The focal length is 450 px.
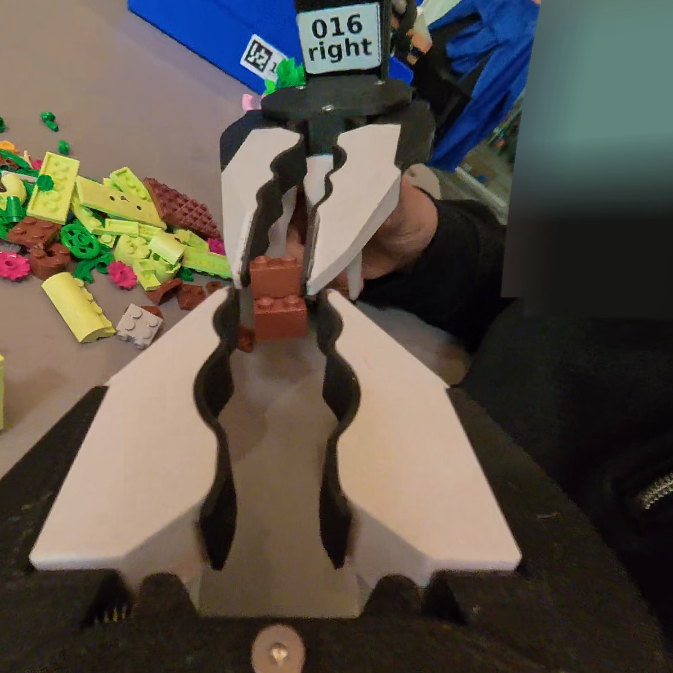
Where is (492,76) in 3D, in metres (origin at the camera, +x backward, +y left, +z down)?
(-2.094, -0.658, -1.132)

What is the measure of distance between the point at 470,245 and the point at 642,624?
1.000ft

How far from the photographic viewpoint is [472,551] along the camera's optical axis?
0.220 ft

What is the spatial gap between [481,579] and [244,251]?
4.35 inches

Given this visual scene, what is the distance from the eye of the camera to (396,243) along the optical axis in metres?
0.278

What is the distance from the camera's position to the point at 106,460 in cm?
7.4

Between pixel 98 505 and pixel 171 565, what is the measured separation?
1.5 centimetres

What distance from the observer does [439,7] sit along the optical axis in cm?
500.5

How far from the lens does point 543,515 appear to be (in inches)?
2.89

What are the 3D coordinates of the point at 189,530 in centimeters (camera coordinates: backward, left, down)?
(-6.5, 2.2, 2.9)

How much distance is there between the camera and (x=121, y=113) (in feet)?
1.001

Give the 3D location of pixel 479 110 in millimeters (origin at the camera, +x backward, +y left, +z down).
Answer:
(-2175, -625, -1028)

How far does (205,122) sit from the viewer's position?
1.225 ft

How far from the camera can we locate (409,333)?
0.362 meters

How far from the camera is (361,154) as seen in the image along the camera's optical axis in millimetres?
180
